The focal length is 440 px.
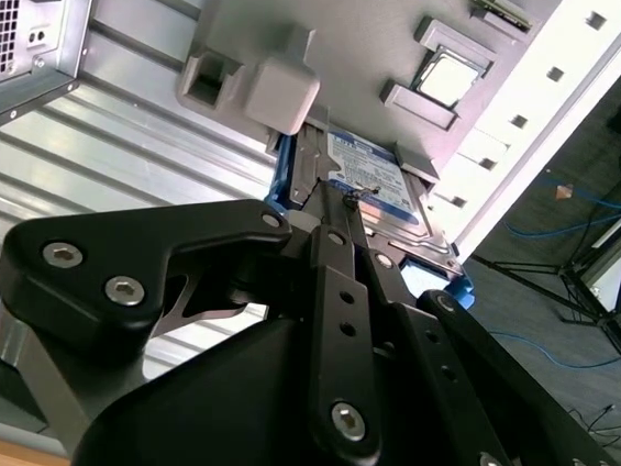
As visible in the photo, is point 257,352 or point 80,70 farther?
point 80,70

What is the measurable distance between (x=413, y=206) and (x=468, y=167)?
12.3cm

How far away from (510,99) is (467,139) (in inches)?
1.62

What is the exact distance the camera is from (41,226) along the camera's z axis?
0.076 m

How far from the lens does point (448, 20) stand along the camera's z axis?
299 millimetres

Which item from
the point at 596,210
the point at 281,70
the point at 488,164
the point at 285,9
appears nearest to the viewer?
the point at 281,70

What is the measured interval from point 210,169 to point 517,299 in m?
1.381

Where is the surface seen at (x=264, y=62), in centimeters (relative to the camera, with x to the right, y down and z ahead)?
(-2.0, -7.3, 18.5)

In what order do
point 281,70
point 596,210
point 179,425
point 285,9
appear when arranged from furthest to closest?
1. point 596,210
2. point 285,9
3. point 281,70
4. point 179,425

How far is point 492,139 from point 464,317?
274 mm

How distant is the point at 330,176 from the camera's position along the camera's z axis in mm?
246

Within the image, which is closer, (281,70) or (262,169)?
(281,70)

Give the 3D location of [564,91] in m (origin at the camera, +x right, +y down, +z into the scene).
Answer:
(0.191, -0.106, 0.330)

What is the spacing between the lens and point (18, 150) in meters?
0.359

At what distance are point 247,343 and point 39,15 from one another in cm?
29.1

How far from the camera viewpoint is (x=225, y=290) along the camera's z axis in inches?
4.23

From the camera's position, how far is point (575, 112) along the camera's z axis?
0.338 metres

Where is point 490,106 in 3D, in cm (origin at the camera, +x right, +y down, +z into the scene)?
(13.8, -9.7, 33.6)

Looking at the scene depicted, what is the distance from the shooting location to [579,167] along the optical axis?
48.21 inches

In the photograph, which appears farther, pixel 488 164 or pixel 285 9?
pixel 488 164

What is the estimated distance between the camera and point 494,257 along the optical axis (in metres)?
1.395

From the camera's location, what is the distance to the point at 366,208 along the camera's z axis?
9.20 inches

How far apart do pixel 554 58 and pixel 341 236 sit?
0.939ft
